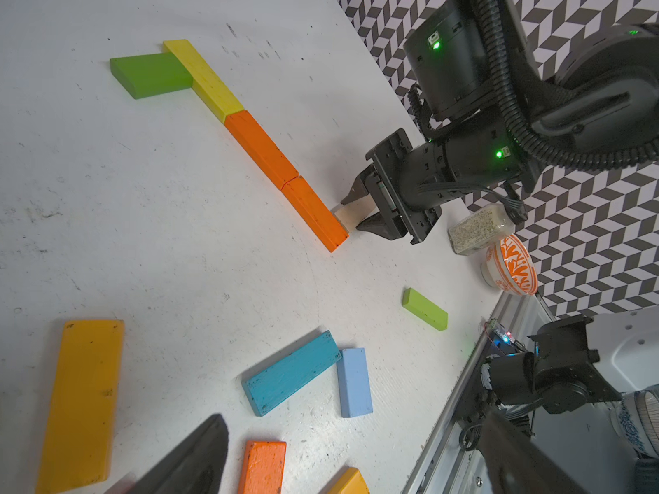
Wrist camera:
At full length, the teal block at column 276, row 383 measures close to 9.2 cm.
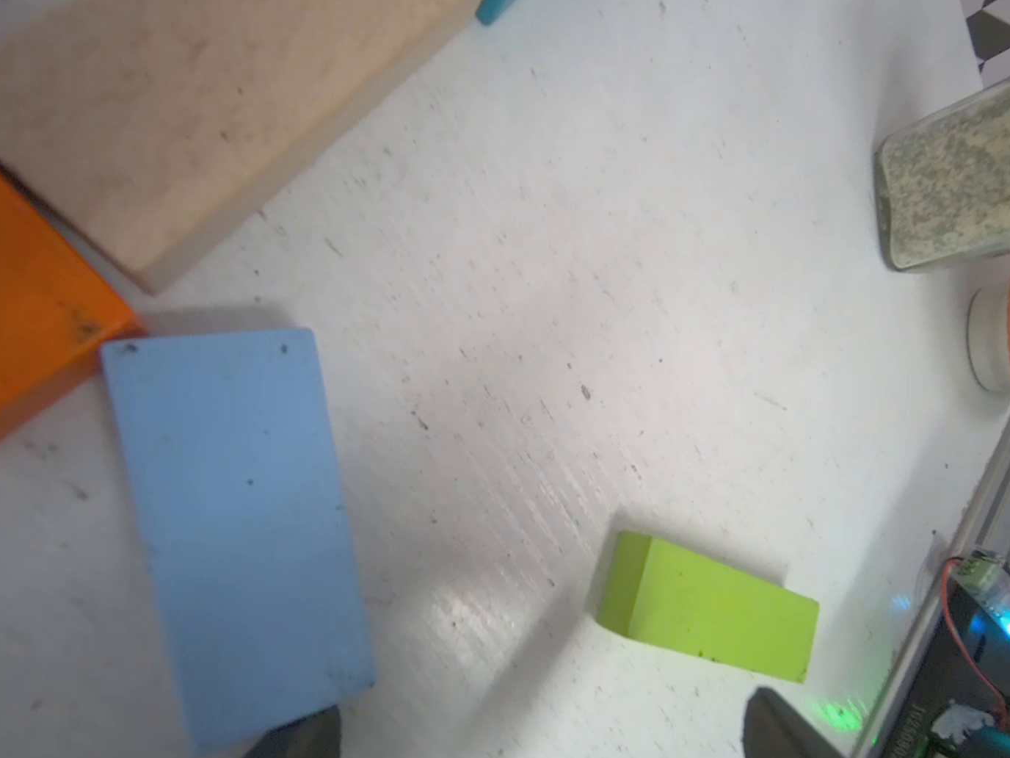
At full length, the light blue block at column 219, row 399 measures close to 5.9 cm.
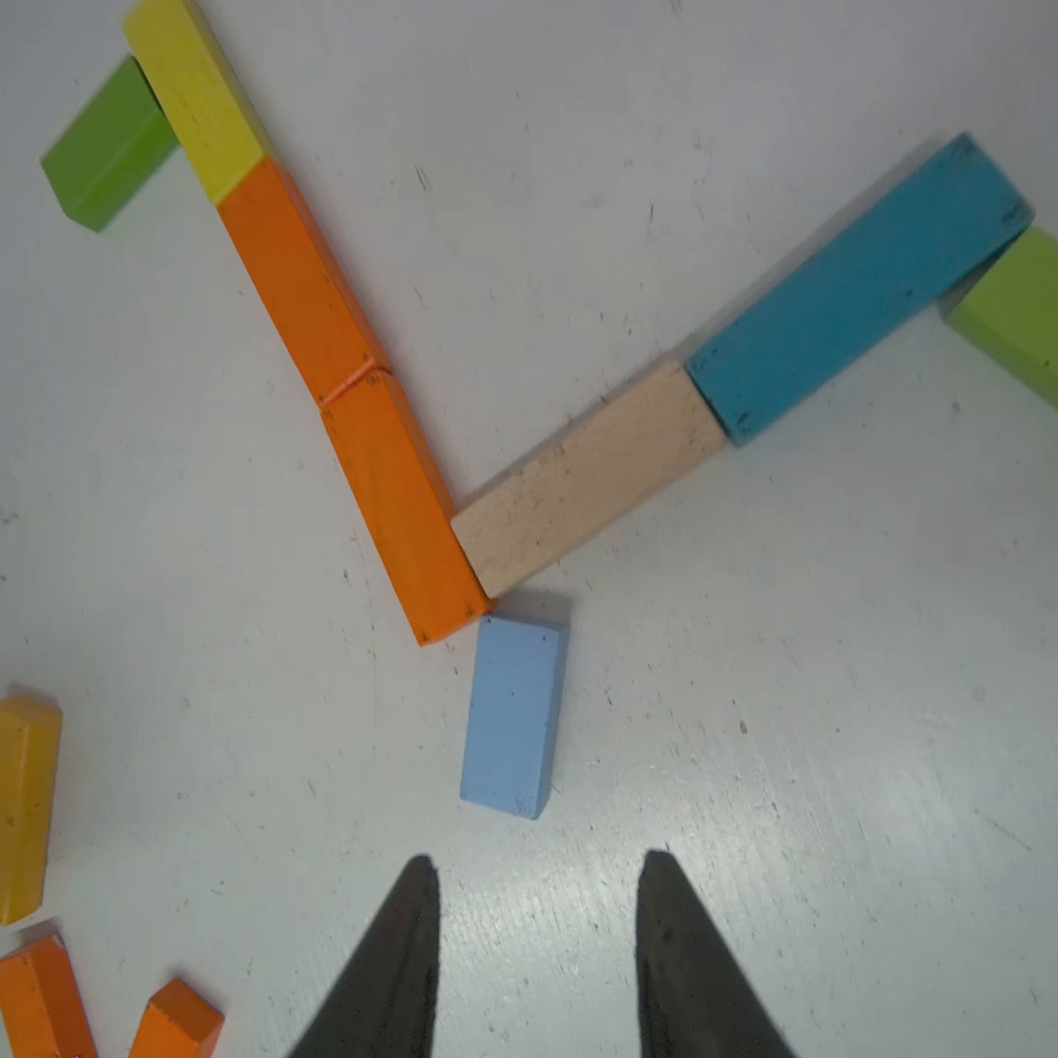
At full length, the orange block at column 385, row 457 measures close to 8.6 cm.
